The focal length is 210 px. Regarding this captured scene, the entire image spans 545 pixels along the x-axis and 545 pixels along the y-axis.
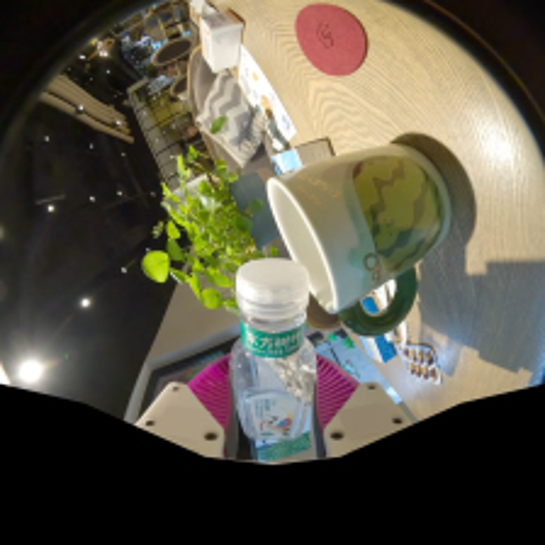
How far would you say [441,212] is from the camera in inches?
3.47

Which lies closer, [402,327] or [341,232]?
[341,232]

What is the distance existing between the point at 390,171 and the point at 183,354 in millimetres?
2079

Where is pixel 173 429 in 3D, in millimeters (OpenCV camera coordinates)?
(-41, 65, 62)

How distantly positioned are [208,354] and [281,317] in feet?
6.07

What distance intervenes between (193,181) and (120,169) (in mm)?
1949

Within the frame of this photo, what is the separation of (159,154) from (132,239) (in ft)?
9.91

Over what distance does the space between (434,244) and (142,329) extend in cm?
320.1

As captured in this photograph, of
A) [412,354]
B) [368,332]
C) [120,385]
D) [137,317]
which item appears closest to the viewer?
[368,332]

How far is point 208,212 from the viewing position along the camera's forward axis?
0.942ft

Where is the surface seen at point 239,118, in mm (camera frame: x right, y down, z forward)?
(-168, -779, 860)

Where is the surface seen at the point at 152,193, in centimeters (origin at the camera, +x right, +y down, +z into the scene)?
(-299.8, -194.6, 440.1)

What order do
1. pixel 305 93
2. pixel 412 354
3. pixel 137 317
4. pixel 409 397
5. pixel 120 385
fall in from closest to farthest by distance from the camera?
pixel 305 93 < pixel 412 354 < pixel 409 397 < pixel 120 385 < pixel 137 317

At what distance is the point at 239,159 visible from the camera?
113.4 cm

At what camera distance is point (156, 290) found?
134.67 inches

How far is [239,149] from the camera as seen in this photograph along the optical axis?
1064mm

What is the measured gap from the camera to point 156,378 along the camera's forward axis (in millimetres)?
1646

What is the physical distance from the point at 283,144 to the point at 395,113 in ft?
0.86

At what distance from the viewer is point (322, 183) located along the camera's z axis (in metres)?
0.09

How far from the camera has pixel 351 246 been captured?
3.25 inches

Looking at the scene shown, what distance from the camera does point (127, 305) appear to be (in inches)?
106.06

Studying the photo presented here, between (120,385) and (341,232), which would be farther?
(120,385)

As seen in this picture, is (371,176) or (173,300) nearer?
(371,176)
